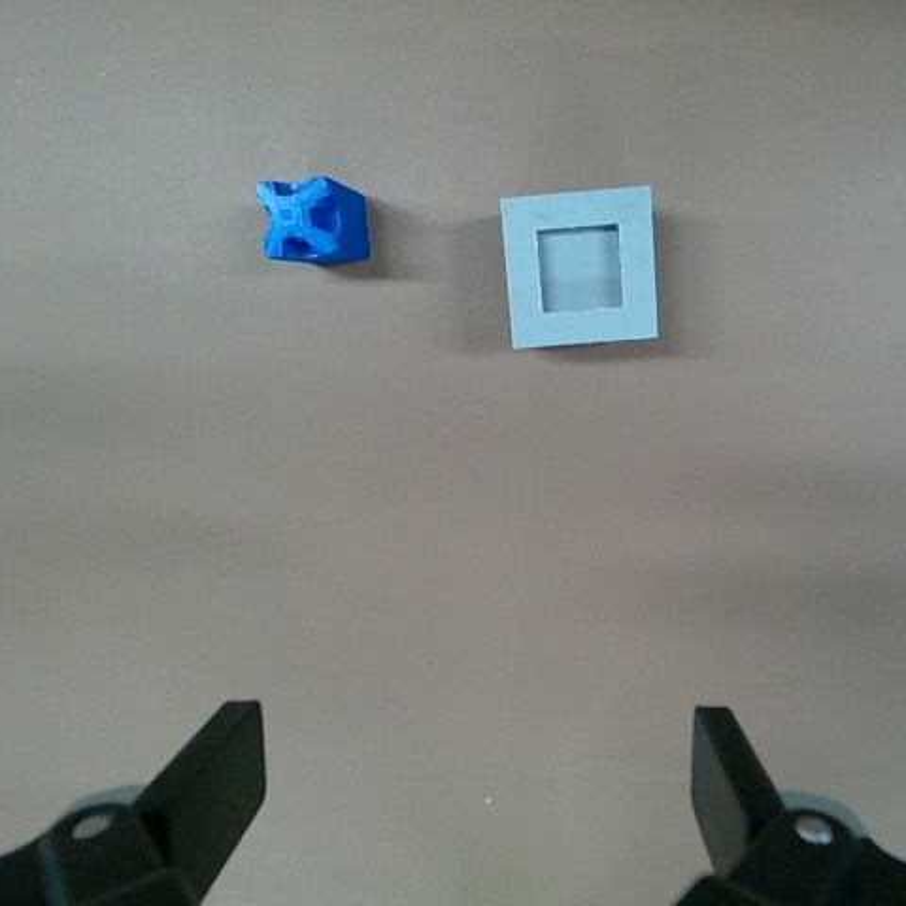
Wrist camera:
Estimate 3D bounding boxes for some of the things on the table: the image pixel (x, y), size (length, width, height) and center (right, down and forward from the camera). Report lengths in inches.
- blue plastic cube: [319, 219], [1.9, 1.9, 3.6], [-3.3, -5.8, 19.3] in

